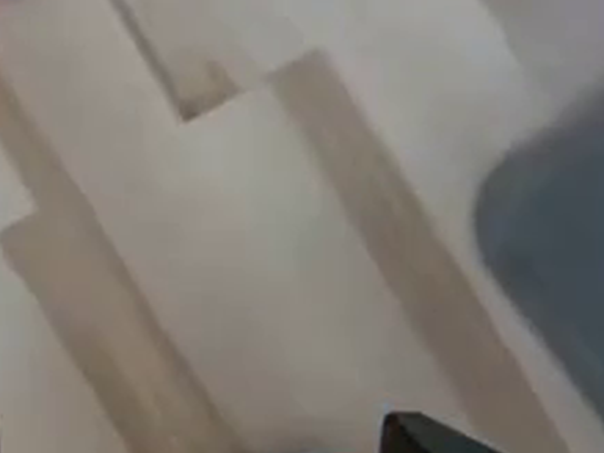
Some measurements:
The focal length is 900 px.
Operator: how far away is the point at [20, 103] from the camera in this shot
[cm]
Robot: 23 centimetres
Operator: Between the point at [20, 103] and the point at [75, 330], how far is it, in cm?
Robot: 6 centimetres
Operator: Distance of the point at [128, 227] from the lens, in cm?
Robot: 23 centimetres
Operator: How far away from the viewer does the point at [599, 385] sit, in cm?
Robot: 25 centimetres
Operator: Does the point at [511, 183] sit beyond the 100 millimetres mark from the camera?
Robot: yep
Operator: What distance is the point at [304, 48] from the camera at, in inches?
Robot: 10 inches
